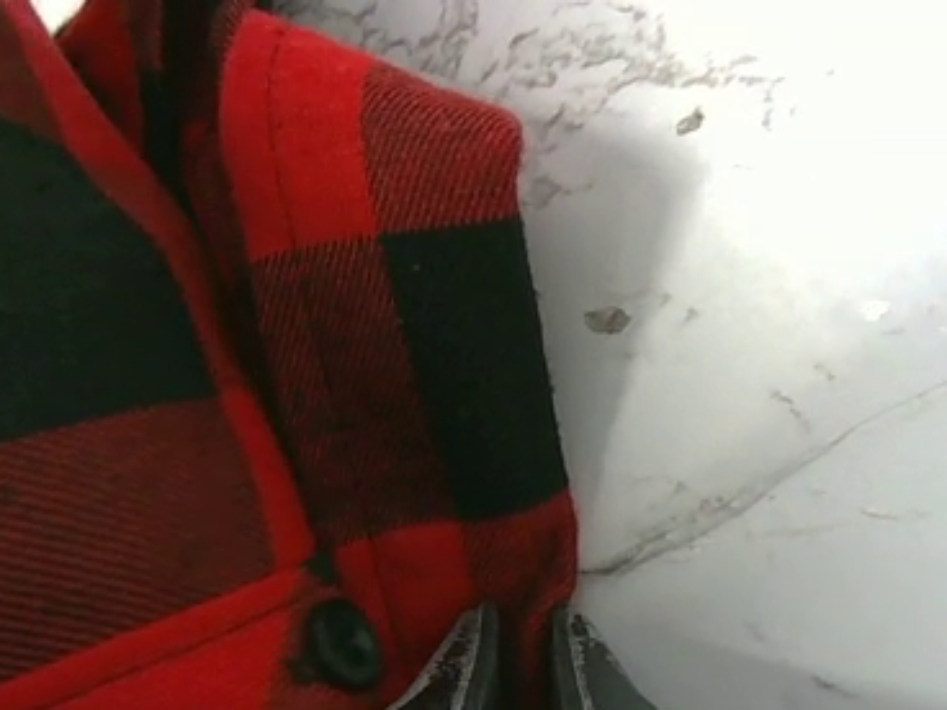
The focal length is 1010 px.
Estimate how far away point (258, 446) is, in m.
0.132
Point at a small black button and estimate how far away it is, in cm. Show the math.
Pixel: (340, 639)
Edges: (337, 598), (349, 687)
Span in pixels = √((349 - 337)² + (687 - 598)²) = 90 px
True span ≈ 1.2 cm
Distance from the camera = focal length · true span / span in pixels = 1010 · 1.2 / 90 = 13.5 cm
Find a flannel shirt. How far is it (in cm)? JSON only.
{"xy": [135, 343], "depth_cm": 12.1}
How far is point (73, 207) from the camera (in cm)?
12.2
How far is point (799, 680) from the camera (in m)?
0.132
